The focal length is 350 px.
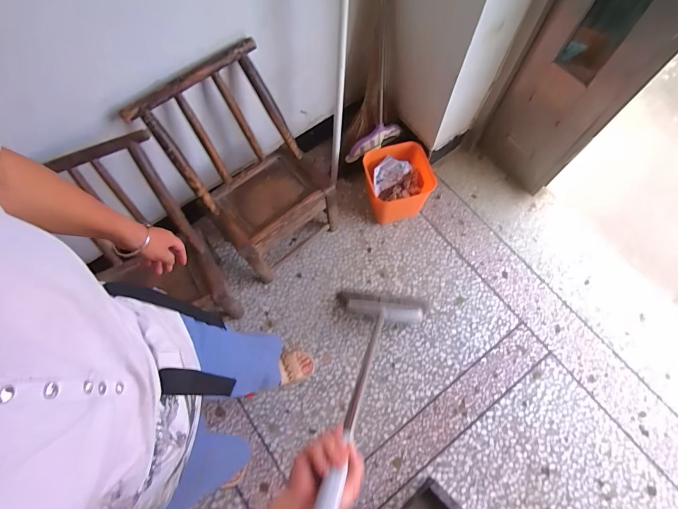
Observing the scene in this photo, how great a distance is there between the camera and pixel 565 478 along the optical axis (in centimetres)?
111.7

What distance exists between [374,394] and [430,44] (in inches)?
53.72

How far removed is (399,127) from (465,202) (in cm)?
41.5

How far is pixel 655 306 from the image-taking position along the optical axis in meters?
1.302

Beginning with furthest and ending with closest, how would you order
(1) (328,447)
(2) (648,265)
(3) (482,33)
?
(2) (648,265), (3) (482,33), (1) (328,447)

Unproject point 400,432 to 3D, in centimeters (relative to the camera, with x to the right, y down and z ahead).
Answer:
(20.5, 59.6, 118.0)

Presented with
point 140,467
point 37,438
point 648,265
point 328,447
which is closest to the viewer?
point 37,438

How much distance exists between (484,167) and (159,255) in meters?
1.347

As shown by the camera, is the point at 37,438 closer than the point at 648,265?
Yes

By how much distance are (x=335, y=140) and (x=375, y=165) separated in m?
0.242

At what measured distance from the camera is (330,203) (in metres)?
1.212

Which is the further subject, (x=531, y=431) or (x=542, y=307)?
(x=542, y=307)

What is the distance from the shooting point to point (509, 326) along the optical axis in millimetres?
1287

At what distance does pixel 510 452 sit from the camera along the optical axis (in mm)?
1151

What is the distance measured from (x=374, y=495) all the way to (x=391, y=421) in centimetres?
22.3

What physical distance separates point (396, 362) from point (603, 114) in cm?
103.5

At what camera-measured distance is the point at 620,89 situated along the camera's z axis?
3.299ft

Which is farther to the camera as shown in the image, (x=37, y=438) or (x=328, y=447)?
(x=328, y=447)

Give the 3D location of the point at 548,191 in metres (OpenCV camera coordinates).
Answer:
(0.863, -0.260, 1.449)

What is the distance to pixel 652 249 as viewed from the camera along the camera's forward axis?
1435mm

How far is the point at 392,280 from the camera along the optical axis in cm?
135.0

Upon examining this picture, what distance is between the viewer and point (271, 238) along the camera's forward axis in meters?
1.161

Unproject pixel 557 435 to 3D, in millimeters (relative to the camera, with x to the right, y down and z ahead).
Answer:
(721, 598, 1160)
